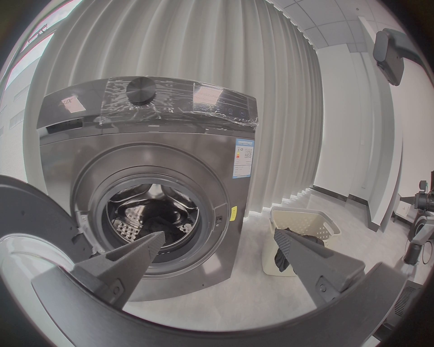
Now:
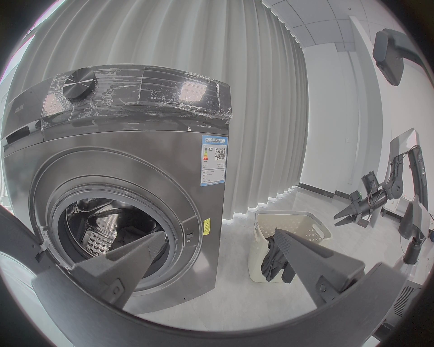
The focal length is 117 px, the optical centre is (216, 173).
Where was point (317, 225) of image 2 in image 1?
[327, 223]
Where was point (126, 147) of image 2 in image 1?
[181, 145]
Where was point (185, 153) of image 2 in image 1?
[223, 151]
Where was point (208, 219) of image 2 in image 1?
[235, 207]
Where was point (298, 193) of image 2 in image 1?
[311, 195]
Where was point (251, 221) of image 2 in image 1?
[265, 220]
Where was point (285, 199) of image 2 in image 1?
[298, 201]
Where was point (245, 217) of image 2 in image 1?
[259, 215]
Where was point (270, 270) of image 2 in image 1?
[283, 260]
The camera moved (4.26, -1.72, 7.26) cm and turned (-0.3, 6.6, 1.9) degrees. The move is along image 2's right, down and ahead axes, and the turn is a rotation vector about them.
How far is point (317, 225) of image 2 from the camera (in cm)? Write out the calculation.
Same point in image 1: (327, 223)
Lens distortion: too large to triangulate
Depth by eye ~ 49.9 cm
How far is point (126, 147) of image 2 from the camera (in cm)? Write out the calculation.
Same point in image 1: (181, 145)
Lens distortion: too large to triangulate
Depth by eye ~ 16.2 cm
